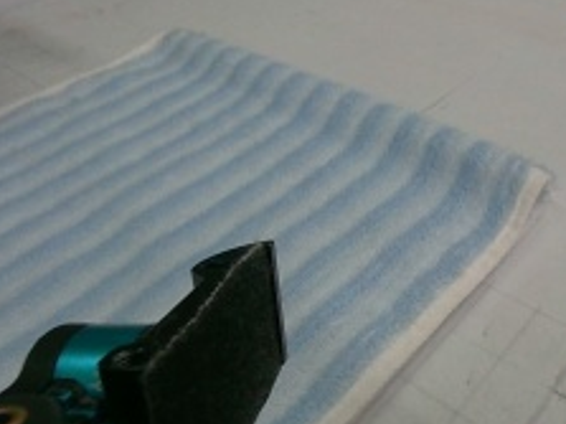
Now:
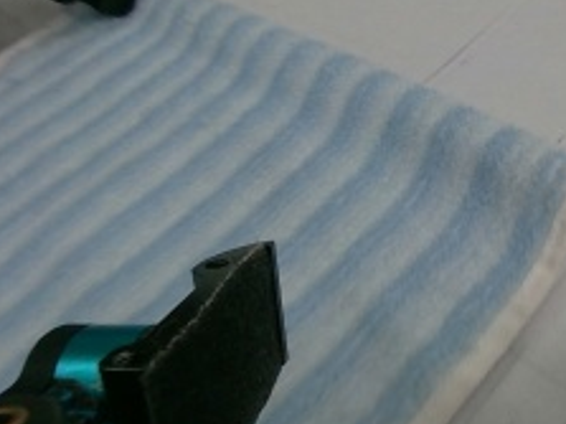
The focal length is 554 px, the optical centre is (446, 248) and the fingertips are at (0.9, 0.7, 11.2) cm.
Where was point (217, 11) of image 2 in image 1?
[251, 58]
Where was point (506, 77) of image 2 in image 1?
[480, 110]
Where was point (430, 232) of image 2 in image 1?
[428, 208]
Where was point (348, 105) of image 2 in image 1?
[363, 125]
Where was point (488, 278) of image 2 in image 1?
[470, 235]
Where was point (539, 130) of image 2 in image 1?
[504, 143]
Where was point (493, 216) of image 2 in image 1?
[473, 197]
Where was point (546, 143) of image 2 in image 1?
[510, 150]
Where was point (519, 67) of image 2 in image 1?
[489, 104]
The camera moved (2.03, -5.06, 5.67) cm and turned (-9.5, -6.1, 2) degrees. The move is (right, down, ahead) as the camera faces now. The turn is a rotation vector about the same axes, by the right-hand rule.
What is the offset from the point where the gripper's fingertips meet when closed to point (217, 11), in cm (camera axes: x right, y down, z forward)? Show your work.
Same point in image 1: (251, 58)
Lens distortion: small
With the camera's turn undone = (251, 58) rotated by (9.5, 6.1, -2) degrees = (295, -37)
Disparity in x = 295 - 217 = 78 px
Pixels from centre = 295 - 446 = -151 px
Depth = (focal length * move right - pixels from centre * move ahead) / disparity = (554 * 2.03 - (-151) * 5.67) / 78 = (1124.62 - (-856.17)) / 78 = 1980.79 / 78 = 25.4 cm
Right of the camera: about -10.6 cm
Down from the camera: about -11.0 cm
Offset = (right, down, depth) - fingertips = (-10.6, -11.0, 25.4) - (0.9, 0.7, 11.2) = (-11.5, -11.7, 14.2) cm
Is that point where the fingertips would close? no
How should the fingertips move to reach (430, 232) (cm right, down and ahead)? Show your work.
Same point in image 1: (428, 208)
Lens distortion: small
With the camera's turn undone = (428, 208) rotated by (9.5, 6.1, -2) degrees = (484, 113)
Disparity in y = 113 - 232 = -119 px
Pixels from centre = 113 - 248 = -135 px
Depth = (focal length * move down - pixels from centre * move ahead) / disparity = (554 * (-5.06) - (-135) * 5.67) / (-119) = (-2803.24 - (-765.45)) / (-119) = -2037.79 / (-119) = 17.1 cm
Right of the camera = (x - centre x) * depth / focal length = (430 - 446) * 17.1 / 554 = -0.5 cm
Down from the camera = (y - centre y) * depth / focal length = (232 - 248) * 17.1 / 554 = -0.5 cm
Offset = (right, down, depth) - fingertips = (-0.5, -0.5, 17.1) - (0.9, 0.7, 11.2) = (-1.4, -1.2, 5.9) cm
Is that point where the fingertips would close? no
